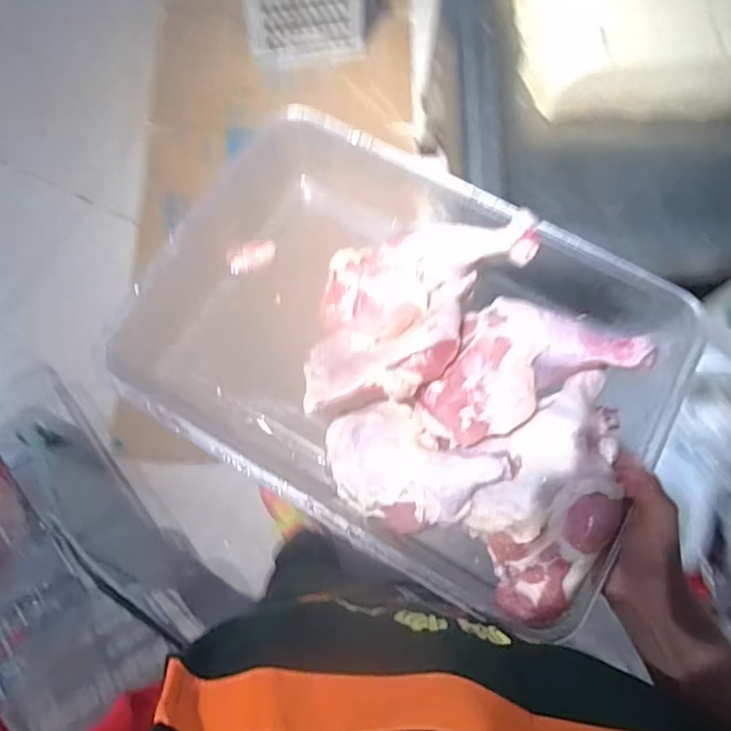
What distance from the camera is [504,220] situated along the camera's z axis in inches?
19.67

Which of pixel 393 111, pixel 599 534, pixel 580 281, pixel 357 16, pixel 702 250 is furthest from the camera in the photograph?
pixel 393 111

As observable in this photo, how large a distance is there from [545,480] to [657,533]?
81 mm

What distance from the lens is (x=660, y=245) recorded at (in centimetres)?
87.7

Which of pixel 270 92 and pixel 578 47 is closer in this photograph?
pixel 578 47

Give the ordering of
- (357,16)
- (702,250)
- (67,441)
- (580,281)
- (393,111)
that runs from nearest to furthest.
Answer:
(580,281) < (702,250) < (67,441) < (357,16) < (393,111)

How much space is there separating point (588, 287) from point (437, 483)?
0.741 ft

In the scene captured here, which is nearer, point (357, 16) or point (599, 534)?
point (599, 534)

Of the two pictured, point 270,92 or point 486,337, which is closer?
point 486,337

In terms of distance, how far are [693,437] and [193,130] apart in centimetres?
169.1

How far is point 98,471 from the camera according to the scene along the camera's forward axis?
4.932 feet

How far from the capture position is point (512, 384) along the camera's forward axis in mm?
457

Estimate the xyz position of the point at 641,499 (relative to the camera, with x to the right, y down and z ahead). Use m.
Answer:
(0.193, 0.094, 0.418)

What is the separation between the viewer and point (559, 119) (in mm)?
950

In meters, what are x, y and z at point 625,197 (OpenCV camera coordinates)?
(0.408, -0.264, 0.938)

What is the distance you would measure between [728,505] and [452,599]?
0.432m

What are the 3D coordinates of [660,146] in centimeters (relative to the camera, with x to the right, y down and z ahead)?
(48.6, -36.1, 98.5)

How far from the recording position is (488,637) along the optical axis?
0.346 m

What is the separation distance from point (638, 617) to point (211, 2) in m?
1.938

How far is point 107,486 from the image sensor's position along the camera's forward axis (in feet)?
4.901

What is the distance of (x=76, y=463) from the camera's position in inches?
58.74

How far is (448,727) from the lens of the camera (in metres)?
0.250

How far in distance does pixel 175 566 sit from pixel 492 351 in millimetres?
1204
